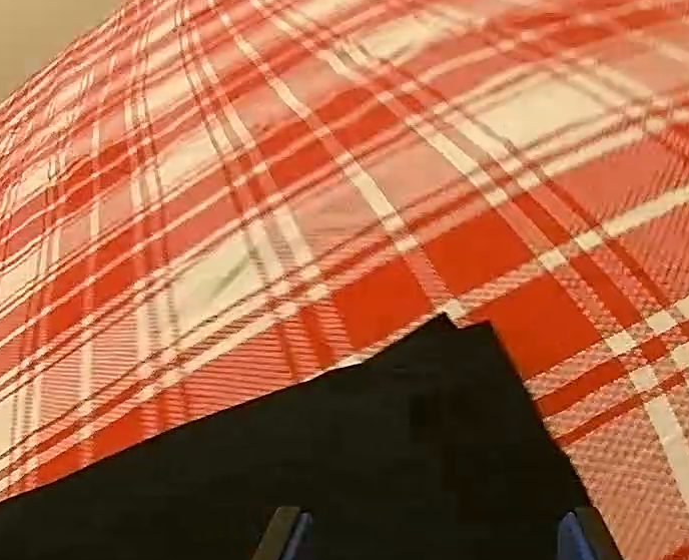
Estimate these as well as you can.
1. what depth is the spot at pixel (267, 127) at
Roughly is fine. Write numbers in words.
Fifteen inches
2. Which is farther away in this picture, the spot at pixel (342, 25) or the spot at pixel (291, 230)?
The spot at pixel (342, 25)
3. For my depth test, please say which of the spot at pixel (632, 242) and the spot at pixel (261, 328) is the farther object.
The spot at pixel (261, 328)
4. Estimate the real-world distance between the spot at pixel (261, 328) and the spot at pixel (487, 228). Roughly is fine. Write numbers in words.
Four inches
